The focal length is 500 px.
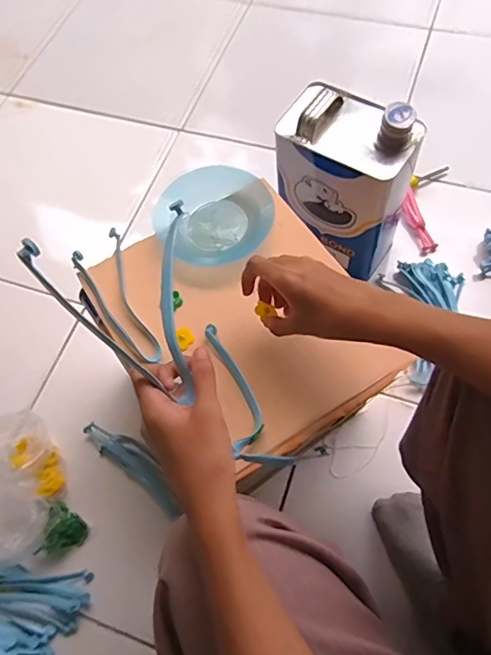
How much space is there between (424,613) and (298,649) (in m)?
0.318

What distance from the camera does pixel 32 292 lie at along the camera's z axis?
83.0cm

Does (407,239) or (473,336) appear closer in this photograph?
(473,336)

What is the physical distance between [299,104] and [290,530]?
1.635 ft

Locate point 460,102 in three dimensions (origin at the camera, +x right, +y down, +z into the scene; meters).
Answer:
(0.473, -0.494, 1.109)

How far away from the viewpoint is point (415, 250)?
80.4 centimetres

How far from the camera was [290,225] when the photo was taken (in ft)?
1.801

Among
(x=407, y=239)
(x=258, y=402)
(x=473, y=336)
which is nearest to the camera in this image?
(x=473, y=336)

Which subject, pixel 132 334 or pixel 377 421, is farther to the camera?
pixel 377 421

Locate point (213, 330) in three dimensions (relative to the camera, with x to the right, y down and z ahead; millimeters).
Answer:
(-32, 3, 503)

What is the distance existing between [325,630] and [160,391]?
0.203 meters

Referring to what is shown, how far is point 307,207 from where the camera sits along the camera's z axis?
27.80 inches

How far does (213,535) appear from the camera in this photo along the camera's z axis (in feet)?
1.067

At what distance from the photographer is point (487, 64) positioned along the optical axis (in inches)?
40.24

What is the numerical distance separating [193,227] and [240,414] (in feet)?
0.704

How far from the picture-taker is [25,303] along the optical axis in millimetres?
828

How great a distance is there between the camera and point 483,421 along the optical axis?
0.359m

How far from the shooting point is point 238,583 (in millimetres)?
317

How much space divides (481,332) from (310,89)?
0.428 meters

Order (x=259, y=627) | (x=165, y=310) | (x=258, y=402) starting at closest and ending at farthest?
(x=259, y=627) → (x=165, y=310) → (x=258, y=402)

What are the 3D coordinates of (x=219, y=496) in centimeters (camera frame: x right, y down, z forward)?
(-1.7, 11.1, 33.2)

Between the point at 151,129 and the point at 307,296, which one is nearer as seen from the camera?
the point at 307,296

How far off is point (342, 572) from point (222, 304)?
27.0cm
